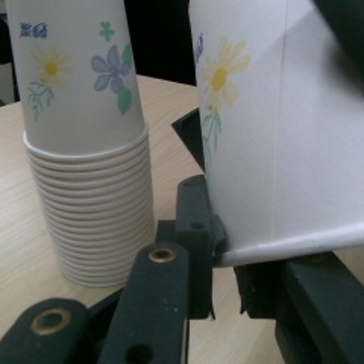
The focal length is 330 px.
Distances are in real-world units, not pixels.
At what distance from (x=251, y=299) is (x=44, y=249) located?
0.696 feet

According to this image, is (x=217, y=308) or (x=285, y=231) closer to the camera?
(x=285, y=231)

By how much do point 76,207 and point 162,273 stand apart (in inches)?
5.55

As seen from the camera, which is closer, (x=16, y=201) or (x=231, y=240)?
(x=231, y=240)

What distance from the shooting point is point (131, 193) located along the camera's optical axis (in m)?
0.20

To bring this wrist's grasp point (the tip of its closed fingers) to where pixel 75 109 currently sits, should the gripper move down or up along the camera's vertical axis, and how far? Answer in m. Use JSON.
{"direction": "up", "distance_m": 0.043}

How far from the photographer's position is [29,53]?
152 millimetres

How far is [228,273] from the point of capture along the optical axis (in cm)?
23.5

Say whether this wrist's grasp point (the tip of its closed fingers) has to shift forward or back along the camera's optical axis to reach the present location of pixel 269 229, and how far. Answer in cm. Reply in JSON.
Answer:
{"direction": "back", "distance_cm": 3.7}

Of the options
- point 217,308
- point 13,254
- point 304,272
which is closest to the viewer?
point 304,272

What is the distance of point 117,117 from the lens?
0.565 ft

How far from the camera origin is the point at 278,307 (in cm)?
7.8

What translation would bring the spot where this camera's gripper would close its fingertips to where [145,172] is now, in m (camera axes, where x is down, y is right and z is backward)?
(-0.014, -0.034, -0.090)

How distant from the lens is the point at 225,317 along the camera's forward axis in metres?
0.21

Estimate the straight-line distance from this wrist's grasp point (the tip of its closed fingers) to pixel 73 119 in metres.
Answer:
0.09

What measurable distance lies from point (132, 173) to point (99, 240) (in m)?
0.05

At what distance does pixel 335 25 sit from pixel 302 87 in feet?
0.05

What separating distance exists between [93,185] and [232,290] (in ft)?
0.39

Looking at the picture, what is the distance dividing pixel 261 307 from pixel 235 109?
0.165 feet

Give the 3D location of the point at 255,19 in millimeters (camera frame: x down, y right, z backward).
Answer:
(-39, 18, -79)

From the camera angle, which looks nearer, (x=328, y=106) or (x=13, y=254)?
(x=328, y=106)

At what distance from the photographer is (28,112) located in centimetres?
17.0

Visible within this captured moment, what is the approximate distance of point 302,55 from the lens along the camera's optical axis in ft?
0.24

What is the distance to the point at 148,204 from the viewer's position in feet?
0.71

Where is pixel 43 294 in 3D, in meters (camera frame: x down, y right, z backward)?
(0.075, -0.092, -0.219)

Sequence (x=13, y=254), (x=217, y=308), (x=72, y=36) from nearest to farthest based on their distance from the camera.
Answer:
1. (x=72, y=36)
2. (x=217, y=308)
3. (x=13, y=254)

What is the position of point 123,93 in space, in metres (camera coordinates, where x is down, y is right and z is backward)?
(-0.046, -0.030, -0.171)
